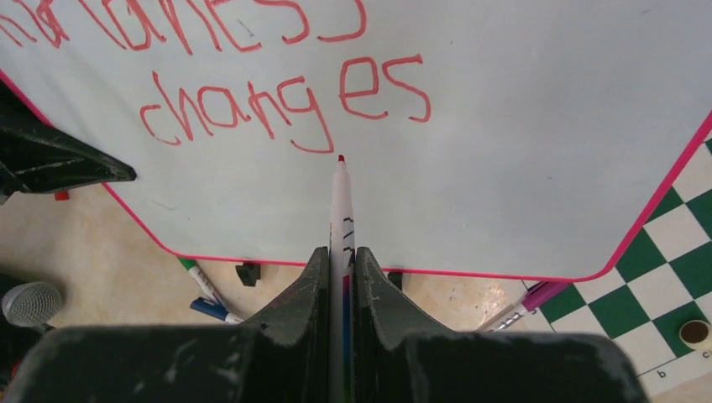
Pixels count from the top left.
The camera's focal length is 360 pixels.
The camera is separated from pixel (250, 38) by 189 mm.
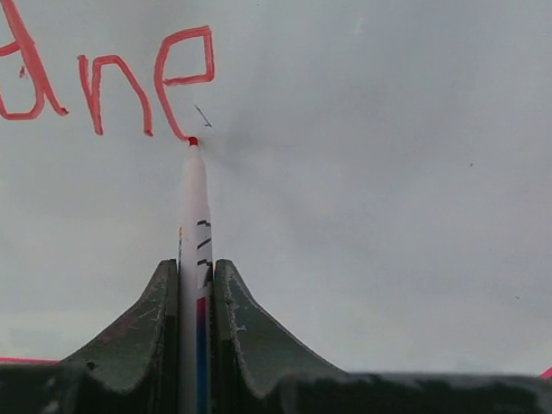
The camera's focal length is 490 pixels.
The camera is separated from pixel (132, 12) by 141 mm.
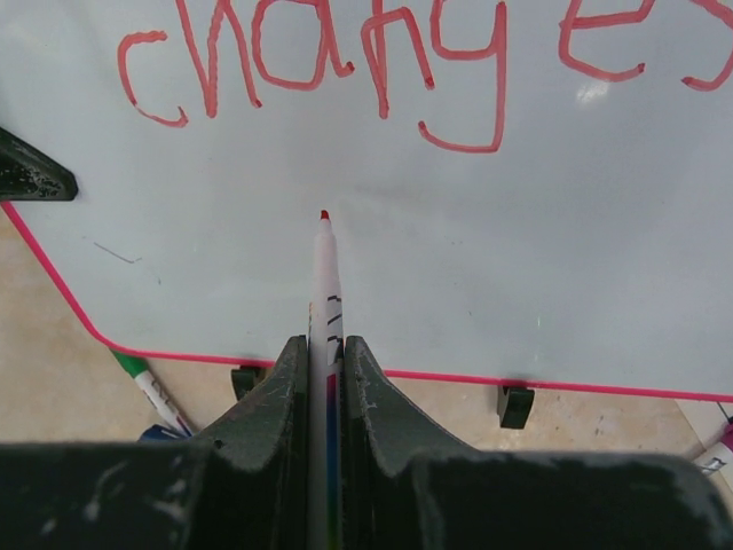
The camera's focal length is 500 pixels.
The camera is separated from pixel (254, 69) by 161 mm.
